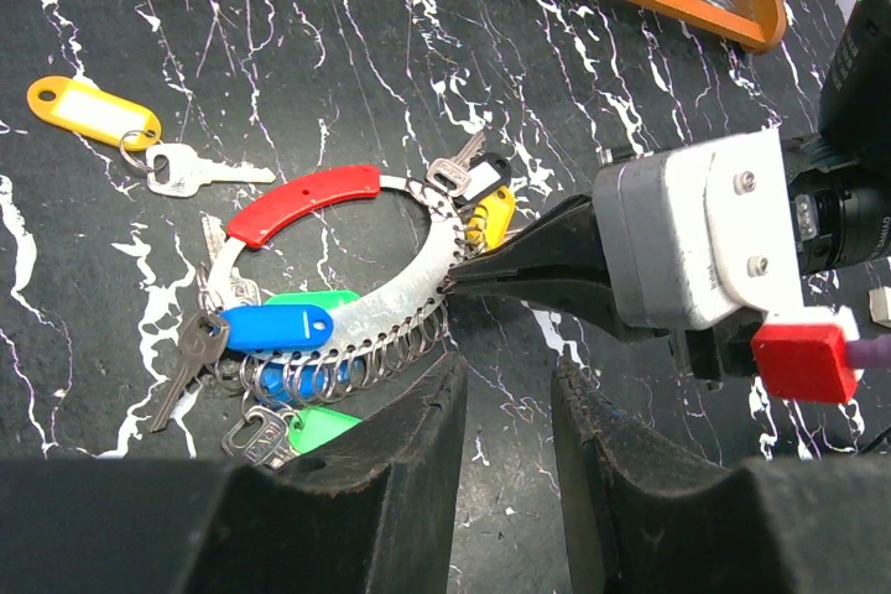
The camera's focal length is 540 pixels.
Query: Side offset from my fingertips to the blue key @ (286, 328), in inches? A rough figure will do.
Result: left: 4 in
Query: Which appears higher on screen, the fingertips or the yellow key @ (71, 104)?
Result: the yellow key @ (71, 104)
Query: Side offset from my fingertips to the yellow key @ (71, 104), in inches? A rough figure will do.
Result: left: 7 in
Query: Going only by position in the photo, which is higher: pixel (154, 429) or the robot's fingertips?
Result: the robot's fingertips
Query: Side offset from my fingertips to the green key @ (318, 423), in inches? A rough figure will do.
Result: left: 4 in
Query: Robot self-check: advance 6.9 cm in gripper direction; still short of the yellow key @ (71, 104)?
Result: yes
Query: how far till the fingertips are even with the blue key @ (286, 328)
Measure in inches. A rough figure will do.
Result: 2 in
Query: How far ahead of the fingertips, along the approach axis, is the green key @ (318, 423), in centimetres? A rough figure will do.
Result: 3 cm
